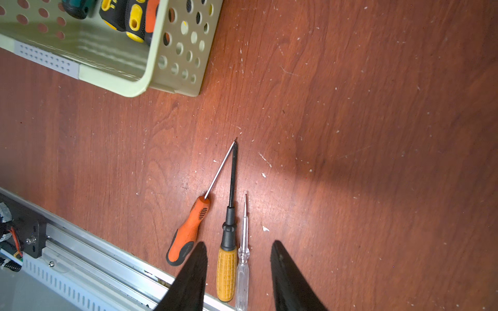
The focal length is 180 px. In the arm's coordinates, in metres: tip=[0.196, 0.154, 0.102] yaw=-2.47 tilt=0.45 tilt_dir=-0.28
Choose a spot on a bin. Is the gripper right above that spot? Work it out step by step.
Bin: pixel (175, 54)
Going straight down, the gripper lands at: (263, 191)
Offset right in the image ≈ -0.059 m
Offset up in the image ≈ 0.116 m
Image right, in the arm's axes = (cos(yaw), sin(yaw)) = (cos(-2.47), sin(-2.47)) = (-0.783, -0.622)
Image up, in the arm's axes = (-sin(yaw), cos(yaw)) = (0.622, -0.783)
Move = offset right * image right + offset up * image up = -0.059 * (-0.783, -0.622) + 0.116 * (0.622, -0.783) = (0.118, -0.054) m
New position = tip + move = (0.196, 0.154) + (0.118, -0.054) = (0.314, 0.100) m
Length of the move = sqrt(0.118^2 + (-0.054)^2) = 0.130 m
Lined up (within 0.02 m)? 0.130 >= 0.02, so no
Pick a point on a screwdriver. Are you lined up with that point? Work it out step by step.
Screwdriver: pixel (226, 269)
Going straight down, the gripper lands at: (263, 191)
Offset right in the image ≈ -0.037 m
Offset up in the image ≈ -0.078 m
Image right, in the arm's axes = (cos(yaw), sin(yaw)) = (cos(-2.47), sin(-2.47)) = (-0.783, -0.622)
Image up, in the arm's axes = (-sin(yaw), cos(yaw)) = (0.622, -0.783)
Move = offset right * image right + offset up * image up = -0.037 * (-0.783, -0.622) + (-0.078) * (0.622, -0.783) = (-0.020, 0.084) m
New position = tip + move = (0.196, 0.154) + (-0.020, 0.084) = (0.176, 0.238) m
Length of the move = sqrt((-0.020)^2 + 0.084^2) = 0.086 m
Lined up (within 0.02 m)? 0.086 >= 0.02, so no
